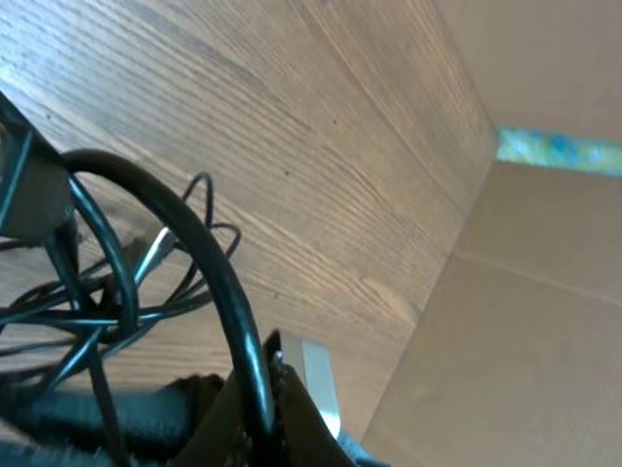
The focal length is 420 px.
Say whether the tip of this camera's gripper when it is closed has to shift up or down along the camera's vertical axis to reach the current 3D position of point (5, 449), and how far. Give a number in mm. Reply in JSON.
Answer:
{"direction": "down", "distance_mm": 41}

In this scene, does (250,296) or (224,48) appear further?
(250,296)

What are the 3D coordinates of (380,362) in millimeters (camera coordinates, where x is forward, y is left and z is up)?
(808, -129, -243)

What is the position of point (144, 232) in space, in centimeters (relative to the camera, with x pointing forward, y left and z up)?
(38.1, 15.6, 0.1)

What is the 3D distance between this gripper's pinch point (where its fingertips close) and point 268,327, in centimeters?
46.7

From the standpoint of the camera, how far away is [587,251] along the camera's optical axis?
0.760 m

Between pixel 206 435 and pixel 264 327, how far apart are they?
0.495 m

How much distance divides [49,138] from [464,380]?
76.3cm

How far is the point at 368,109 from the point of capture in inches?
22.25

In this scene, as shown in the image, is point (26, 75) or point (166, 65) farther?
point (166, 65)

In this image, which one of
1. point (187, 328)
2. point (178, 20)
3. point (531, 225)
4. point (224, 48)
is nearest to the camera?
point (178, 20)

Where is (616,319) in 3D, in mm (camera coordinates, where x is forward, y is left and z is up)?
(706, -478, -136)

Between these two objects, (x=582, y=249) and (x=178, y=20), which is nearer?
(x=178, y=20)

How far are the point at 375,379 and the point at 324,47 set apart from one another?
60.2 cm

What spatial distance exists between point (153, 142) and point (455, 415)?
70.6cm

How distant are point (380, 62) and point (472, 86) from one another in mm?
268

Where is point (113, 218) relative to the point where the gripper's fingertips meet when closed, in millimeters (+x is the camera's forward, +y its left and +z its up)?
(262, 164, 47)

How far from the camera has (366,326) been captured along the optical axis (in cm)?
73.2

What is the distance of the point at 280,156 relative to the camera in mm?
478

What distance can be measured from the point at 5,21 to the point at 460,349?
0.817m

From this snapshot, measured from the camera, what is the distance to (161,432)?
0.165 metres

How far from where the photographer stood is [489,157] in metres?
0.879

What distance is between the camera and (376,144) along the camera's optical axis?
0.599 m

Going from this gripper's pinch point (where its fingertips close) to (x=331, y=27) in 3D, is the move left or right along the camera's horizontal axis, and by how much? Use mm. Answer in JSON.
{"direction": "right", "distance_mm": 32}

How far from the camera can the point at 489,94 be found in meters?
0.757

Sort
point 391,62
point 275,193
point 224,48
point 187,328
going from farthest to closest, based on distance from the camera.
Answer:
point 391,62
point 275,193
point 187,328
point 224,48

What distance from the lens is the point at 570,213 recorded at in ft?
2.604
